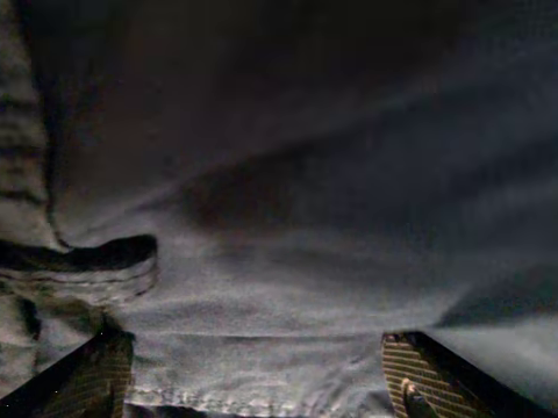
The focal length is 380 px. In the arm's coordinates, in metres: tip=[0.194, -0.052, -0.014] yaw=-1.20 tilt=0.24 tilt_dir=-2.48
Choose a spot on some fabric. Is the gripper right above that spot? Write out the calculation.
Fabric: pixel (255, 289)
Spot straight below the gripper: (251, 334)
Gap right in the picture ≈ 0.000 m
Gap up in the picture ≈ 0.020 m
Picture right, in the arm's axes = (cos(yaw), sin(yaw)) = (cos(-1.20), sin(-1.20)) = (0.362, -0.932)
Picture up, in the arm's axes = (-sin(yaw), cos(yaw)) = (0.932, 0.362)
Move = gap right · picture right + gap up · picture up = 0.000 · (0.362, -0.932) + 0.020 · (0.932, 0.362) = (0.019, 0.007) m
Target = tip + move = (0.194, -0.052) + (0.019, 0.007) = (0.213, -0.045) m
Distance to move = √(0.019² + 0.007²) = 0.02025 m
Lined up (within 0.02 m)? 0.02025 ≥ 0.02, so no
